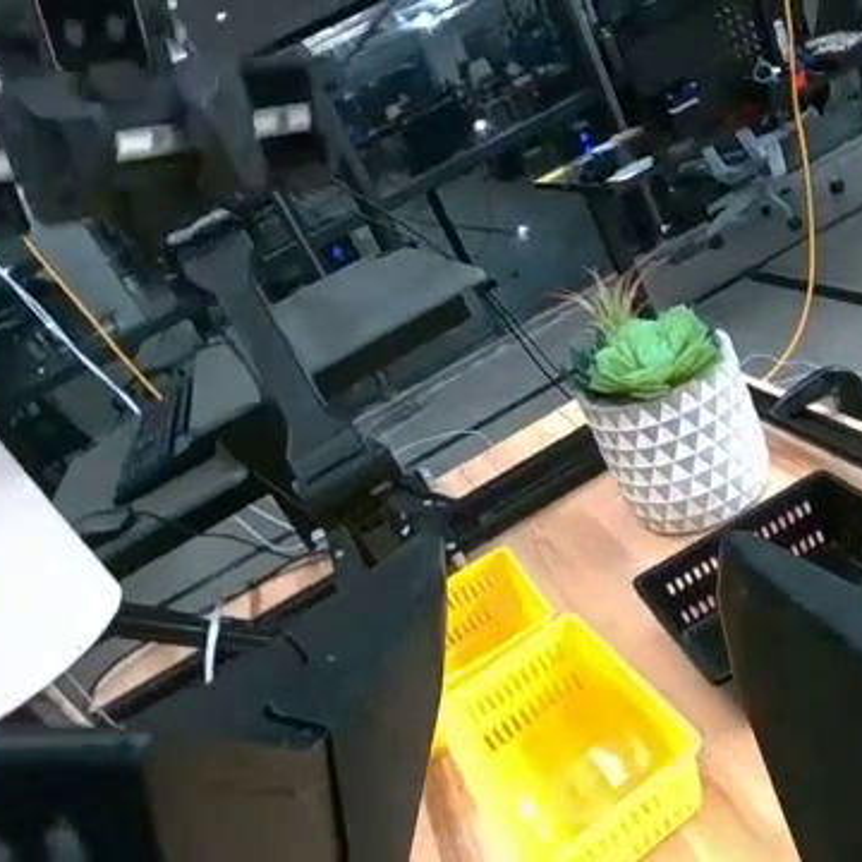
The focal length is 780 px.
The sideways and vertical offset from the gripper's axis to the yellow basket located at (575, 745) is 2.8 centimetres right and 30.7 centimetres down.
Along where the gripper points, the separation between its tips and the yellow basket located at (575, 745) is 30.1 centimetres.
